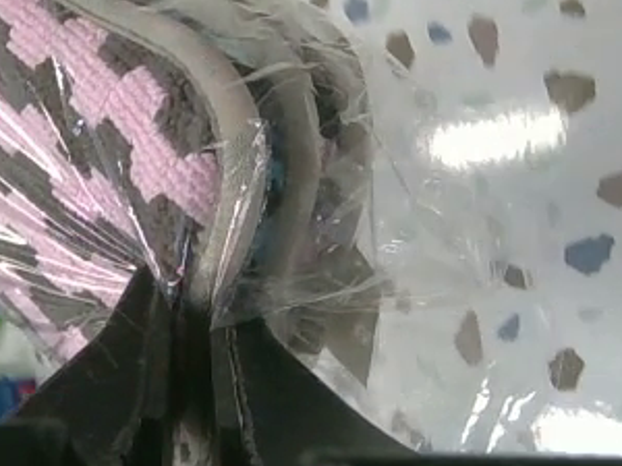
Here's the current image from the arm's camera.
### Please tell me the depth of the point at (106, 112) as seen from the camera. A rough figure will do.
It's roughly 14 centimeters from the lens.

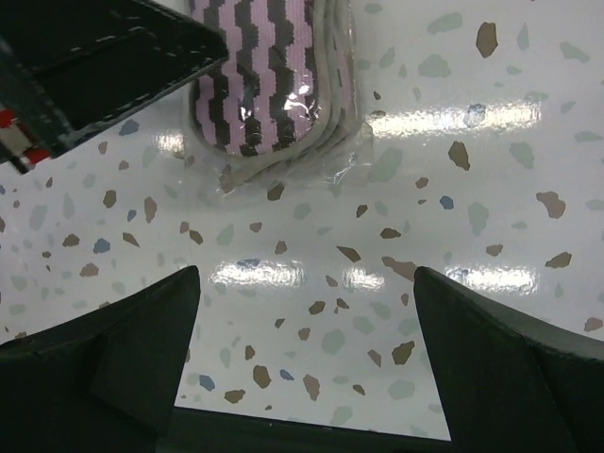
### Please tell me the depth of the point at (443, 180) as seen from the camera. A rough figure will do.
It's roughly 24 centimeters from the lens.

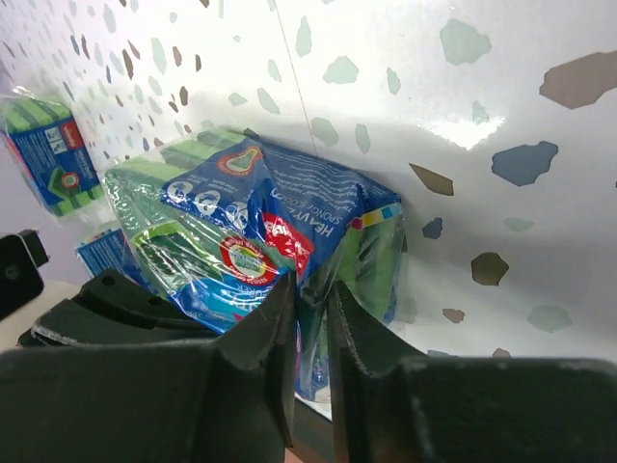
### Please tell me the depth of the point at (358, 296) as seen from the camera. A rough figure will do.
It's roughly 15 centimeters from the lens.

